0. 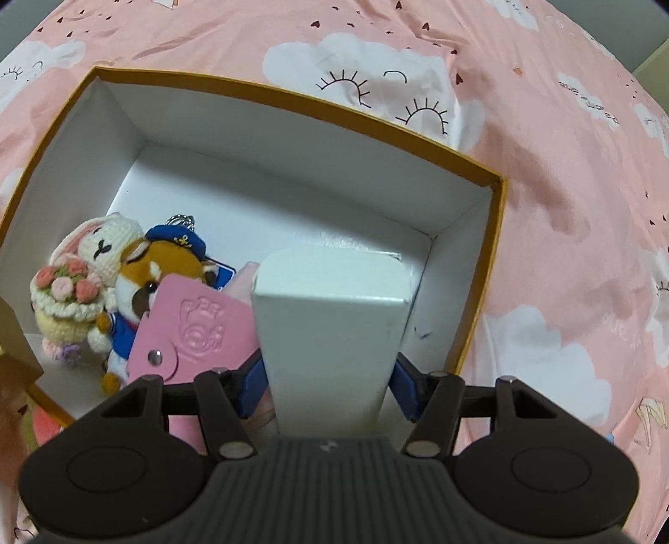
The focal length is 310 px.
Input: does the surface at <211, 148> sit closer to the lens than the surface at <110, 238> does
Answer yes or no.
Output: no
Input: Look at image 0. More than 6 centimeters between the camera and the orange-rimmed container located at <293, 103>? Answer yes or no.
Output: yes
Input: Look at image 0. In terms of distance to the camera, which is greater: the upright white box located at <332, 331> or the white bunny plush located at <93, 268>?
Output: The white bunny plush, I'd say.
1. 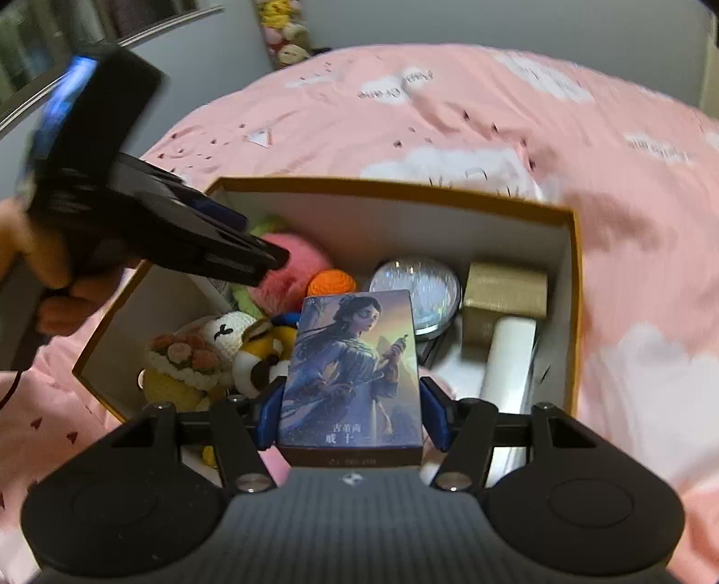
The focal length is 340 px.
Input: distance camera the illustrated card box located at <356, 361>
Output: It's about 12.2 centimeters away.
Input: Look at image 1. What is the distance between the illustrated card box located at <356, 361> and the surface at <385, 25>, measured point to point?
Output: Around 207.7 centimeters, point to point.
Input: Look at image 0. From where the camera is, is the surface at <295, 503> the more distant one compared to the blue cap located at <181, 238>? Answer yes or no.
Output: no
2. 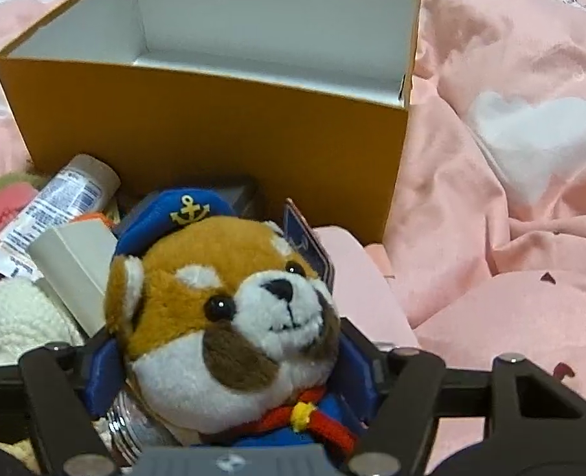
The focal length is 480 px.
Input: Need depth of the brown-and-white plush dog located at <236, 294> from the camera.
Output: It's 12.1 centimeters away.
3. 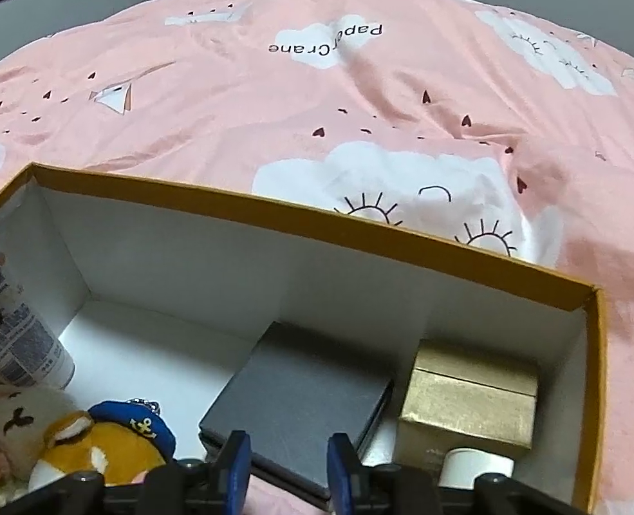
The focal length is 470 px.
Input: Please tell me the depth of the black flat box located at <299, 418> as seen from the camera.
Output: About 21.4 centimeters.
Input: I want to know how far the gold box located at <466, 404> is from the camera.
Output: Approximately 19.0 centimeters.
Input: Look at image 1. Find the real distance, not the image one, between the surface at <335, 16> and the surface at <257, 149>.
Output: approx 174.4 centimeters
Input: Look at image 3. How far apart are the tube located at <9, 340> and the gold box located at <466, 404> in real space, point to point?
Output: About 22.9 centimeters.
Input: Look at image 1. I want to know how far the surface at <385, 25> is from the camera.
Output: Roughly 150.6 centimeters.
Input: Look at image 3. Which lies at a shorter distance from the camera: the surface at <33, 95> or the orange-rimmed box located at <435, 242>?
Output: The closer one is the orange-rimmed box located at <435, 242>.
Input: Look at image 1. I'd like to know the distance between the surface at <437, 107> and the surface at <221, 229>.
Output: Around 47.0 centimeters, point to point.
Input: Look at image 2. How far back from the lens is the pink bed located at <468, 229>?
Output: Roughly 33.2 centimeters from the viewpoint.
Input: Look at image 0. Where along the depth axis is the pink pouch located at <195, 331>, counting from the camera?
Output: The depth is 17.4 centimeters.
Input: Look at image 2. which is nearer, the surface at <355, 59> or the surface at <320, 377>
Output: It's the surface at <320, 377>.
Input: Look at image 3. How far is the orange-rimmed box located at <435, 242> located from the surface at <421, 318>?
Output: The distance is about 4.4 centimeters.
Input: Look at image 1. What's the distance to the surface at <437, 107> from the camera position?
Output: I'd estimate 49.7 centimeters.
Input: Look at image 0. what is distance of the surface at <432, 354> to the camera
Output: The depth is 17.0 centimeters.
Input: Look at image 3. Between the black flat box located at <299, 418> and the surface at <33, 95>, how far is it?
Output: Around 59.7 centimeters.
